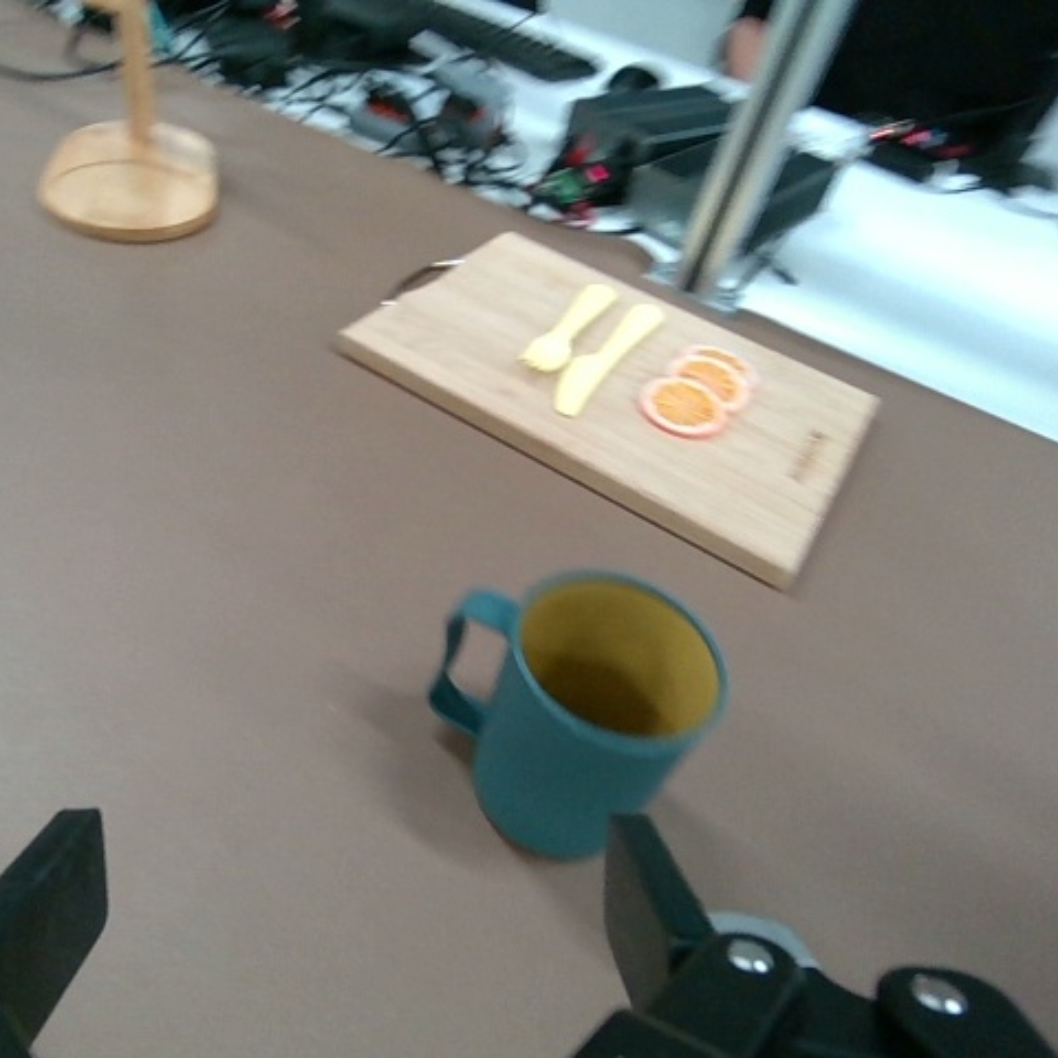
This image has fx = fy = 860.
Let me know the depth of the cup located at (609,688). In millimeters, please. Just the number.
369

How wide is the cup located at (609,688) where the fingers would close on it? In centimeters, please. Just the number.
10.4

